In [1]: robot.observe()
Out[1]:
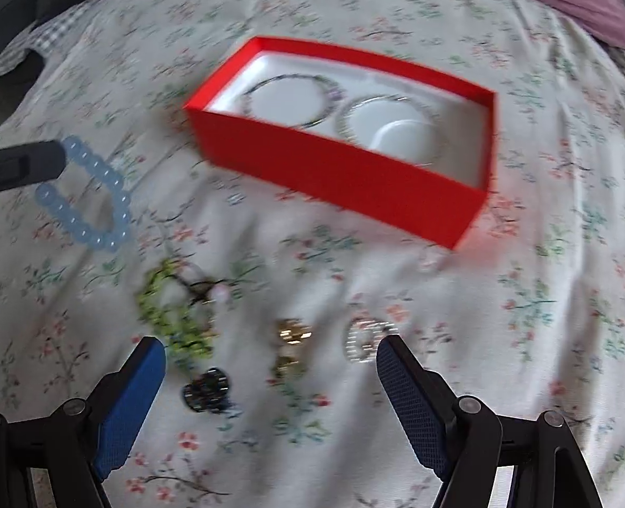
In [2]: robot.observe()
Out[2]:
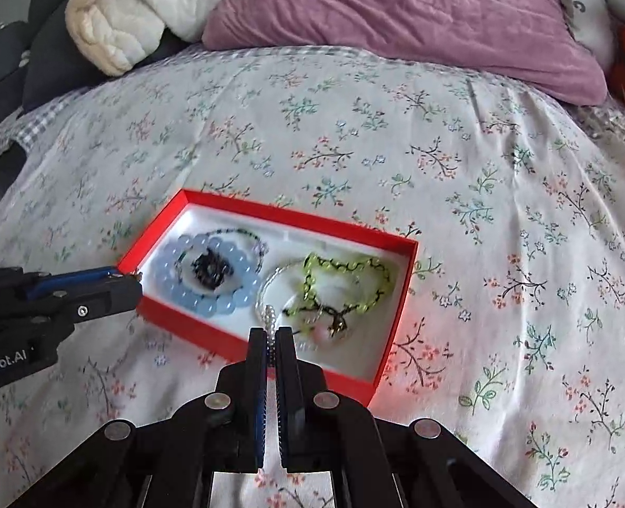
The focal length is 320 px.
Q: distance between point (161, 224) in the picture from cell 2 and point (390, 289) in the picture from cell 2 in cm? 16.6 cm
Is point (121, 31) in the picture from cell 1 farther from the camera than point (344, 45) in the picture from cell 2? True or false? false
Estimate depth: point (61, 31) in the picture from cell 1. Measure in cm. 46.2 cm
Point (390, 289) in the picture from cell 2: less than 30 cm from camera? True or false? true
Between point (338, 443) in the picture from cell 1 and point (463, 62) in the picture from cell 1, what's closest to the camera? point (338, 443) in the picture from cell 1
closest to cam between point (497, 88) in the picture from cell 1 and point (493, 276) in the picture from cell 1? point (493, 276) in the picture from cell 1
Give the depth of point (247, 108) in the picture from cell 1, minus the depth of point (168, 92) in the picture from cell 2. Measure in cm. -21.8 cm
